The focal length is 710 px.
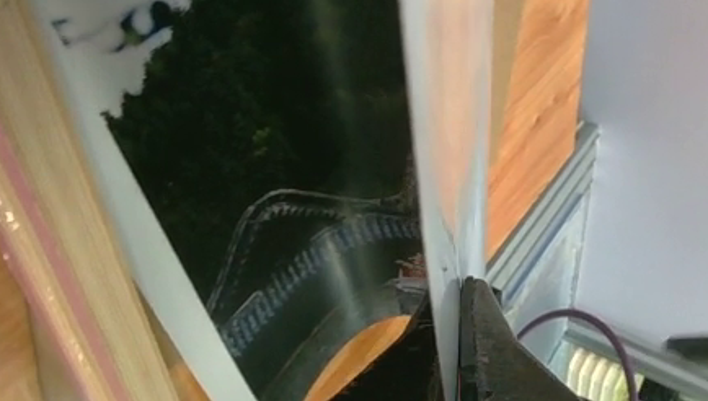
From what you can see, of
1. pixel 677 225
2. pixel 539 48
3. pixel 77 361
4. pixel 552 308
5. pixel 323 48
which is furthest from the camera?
pixel 552 308

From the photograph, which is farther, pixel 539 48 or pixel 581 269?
pixel 581 269

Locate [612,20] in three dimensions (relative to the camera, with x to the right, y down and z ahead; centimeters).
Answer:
(22.1, -15.5, 57.8)

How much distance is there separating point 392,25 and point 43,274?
6.60 inches

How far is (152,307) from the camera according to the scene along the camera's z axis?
0.823ft

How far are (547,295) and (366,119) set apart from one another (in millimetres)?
464

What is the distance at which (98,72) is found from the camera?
7.98 inches

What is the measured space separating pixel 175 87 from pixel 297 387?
176 millimetres

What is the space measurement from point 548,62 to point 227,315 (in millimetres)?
307

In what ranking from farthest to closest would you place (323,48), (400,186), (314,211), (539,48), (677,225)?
1. (677,225)
2. (539,48)
3. (400,186)
4. (314,211)
5. (323,48)

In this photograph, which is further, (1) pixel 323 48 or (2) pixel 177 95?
(1) pixel 323 48

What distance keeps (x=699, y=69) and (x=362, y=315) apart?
0.374m

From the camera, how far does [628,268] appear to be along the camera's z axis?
0.740 metres

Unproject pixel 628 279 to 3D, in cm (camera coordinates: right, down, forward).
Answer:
(30.7, 8.9, 75.1)

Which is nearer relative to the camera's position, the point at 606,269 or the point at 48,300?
the point at 48,300

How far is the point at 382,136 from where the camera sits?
32.4 centimetres

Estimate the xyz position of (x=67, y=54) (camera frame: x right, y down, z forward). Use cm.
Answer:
(-7.2, -3.7, 19.3)

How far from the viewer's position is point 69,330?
0.209 metres

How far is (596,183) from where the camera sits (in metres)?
0.700

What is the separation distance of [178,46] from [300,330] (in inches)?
6.21

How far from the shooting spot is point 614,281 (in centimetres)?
76.6

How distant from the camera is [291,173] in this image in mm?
284

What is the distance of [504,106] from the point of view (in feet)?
1.443
